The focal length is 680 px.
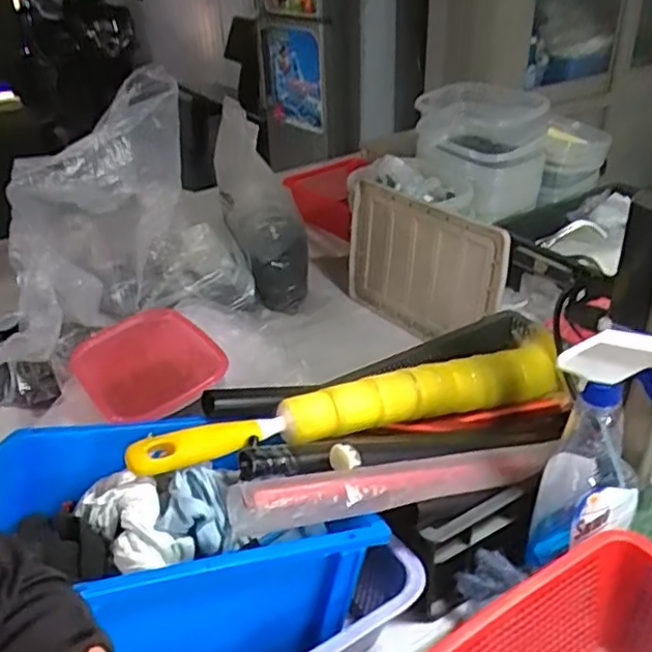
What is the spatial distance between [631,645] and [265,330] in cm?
57.1

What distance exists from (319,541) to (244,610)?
0.07 m

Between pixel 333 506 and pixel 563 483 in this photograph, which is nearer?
pixel 333 506

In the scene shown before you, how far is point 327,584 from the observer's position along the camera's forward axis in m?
0.53

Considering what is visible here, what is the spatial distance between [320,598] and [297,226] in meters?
0.68

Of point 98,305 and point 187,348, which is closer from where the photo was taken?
point 187,348

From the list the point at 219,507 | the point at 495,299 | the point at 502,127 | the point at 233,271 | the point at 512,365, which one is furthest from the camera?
the point at 502,127

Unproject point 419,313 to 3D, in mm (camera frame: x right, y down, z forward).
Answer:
(153, -21, 1107)

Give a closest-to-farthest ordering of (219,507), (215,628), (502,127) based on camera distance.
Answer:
(215,628), (219,507), (502,127)

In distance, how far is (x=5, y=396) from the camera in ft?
3.09

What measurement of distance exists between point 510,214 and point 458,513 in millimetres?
765

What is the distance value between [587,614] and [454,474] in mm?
157

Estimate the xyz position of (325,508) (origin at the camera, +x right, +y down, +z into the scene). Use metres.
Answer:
(0.000, 0.138, 0.510)

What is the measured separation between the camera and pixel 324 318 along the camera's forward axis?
1.15 meters

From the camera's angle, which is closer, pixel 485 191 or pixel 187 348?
pixel 187 348

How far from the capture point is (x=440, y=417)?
0.76 m

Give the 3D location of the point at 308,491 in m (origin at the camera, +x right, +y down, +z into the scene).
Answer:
(-0.013, 0.124, 0.506)

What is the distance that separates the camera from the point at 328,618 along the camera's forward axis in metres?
0.55

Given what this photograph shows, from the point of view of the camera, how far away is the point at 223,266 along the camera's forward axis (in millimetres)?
1051

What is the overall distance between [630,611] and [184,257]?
2.379ft

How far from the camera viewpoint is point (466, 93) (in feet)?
4.41

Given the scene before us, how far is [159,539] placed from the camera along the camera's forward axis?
539 millimetres

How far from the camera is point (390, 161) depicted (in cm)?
112.8
